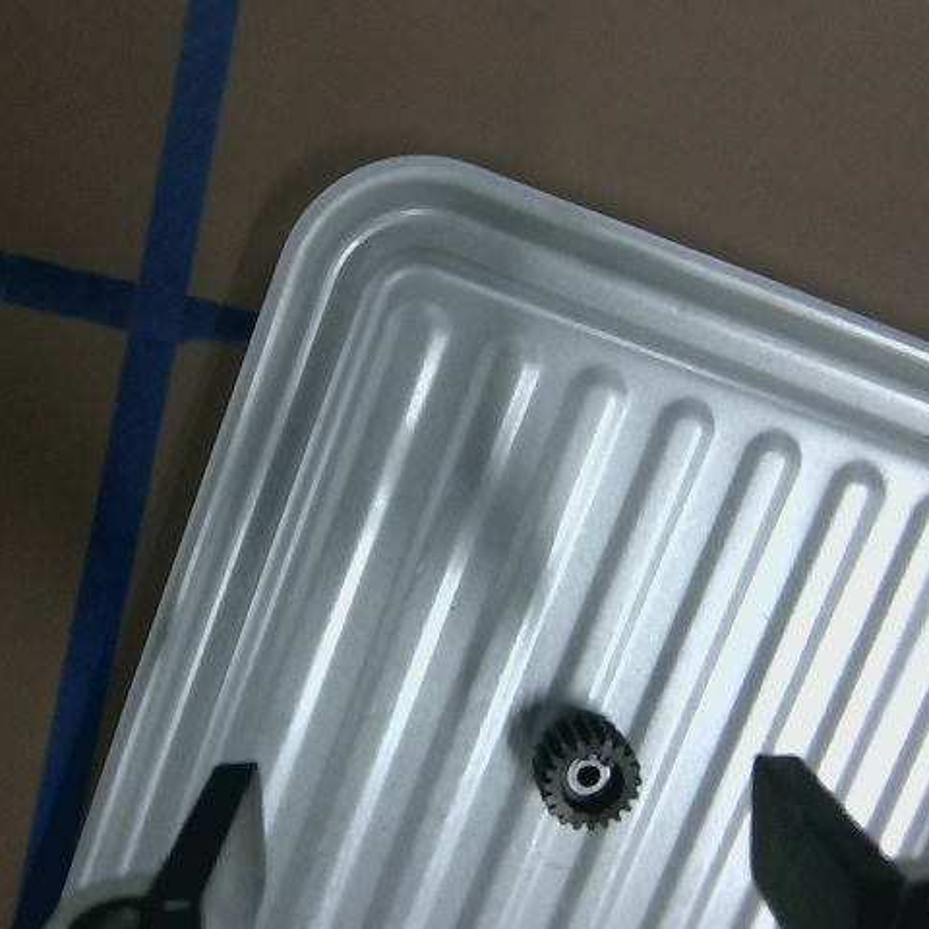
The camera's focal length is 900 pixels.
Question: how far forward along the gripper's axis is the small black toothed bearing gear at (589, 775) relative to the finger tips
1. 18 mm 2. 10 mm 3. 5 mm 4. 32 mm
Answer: 4.

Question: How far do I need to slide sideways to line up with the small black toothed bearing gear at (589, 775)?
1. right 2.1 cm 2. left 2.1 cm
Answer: 1.

